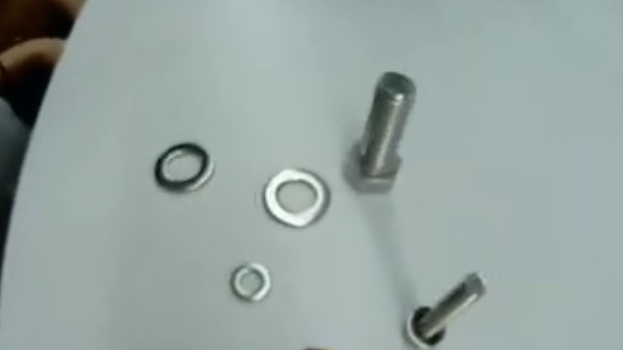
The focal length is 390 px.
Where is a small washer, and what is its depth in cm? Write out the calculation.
Position in the image: (292, 177)
Endpoints: (274, 176), (316, 218)
Apparent size = √((316 - 274)² + (218 - 176)²) = 59 px
True size ≈ 3.4 cm
Depth = focal length · true size / apparent size = 390 · 3.4 / 59 = 22.5 cm
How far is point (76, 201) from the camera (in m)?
0.207
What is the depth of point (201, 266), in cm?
18.9
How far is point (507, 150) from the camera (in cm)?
24.5
